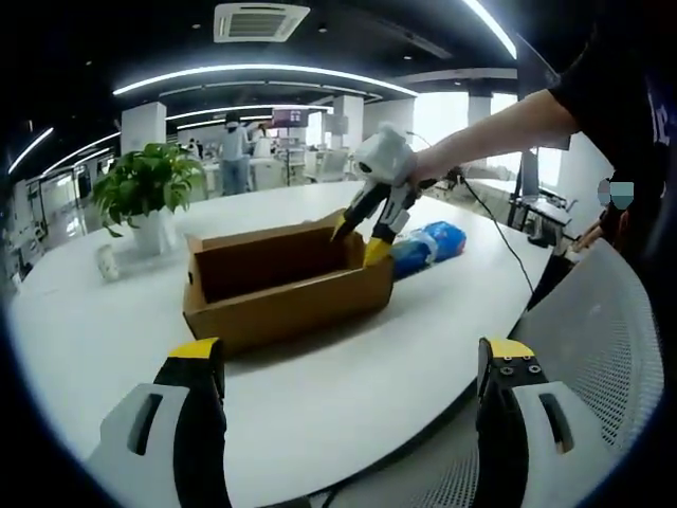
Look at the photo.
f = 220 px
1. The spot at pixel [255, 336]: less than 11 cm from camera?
no
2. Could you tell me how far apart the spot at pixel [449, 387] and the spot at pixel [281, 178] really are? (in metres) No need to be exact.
about 3.38 m
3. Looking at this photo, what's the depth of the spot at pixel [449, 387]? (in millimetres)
about 212 mm
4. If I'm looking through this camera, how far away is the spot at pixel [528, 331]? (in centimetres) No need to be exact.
about 26 cm
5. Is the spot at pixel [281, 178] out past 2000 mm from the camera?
yes
